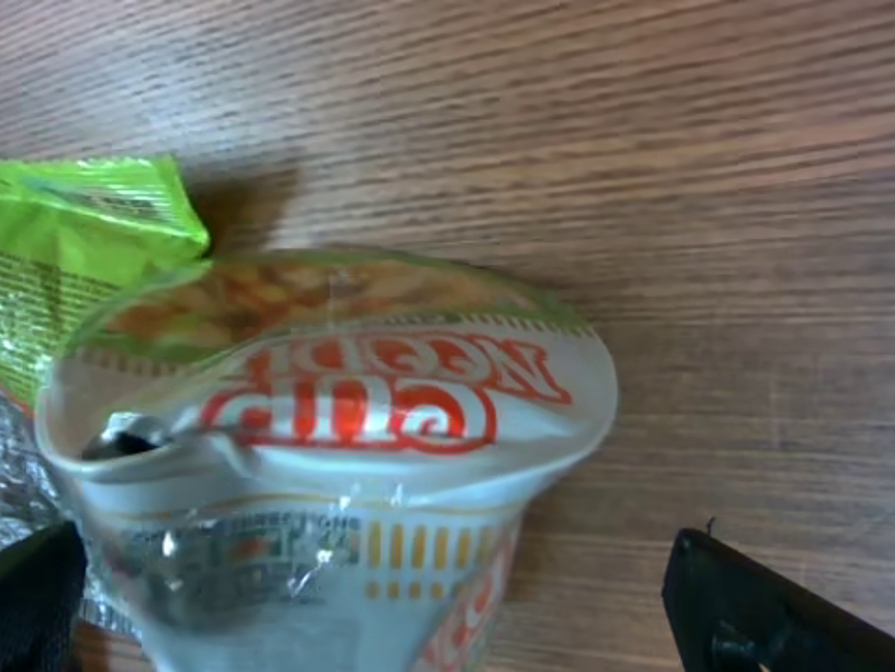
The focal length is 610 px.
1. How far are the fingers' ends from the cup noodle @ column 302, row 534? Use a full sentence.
From the fingertips, the distance to the cup noodle @ column 302, row 534 comes to 2.0 centimeters.
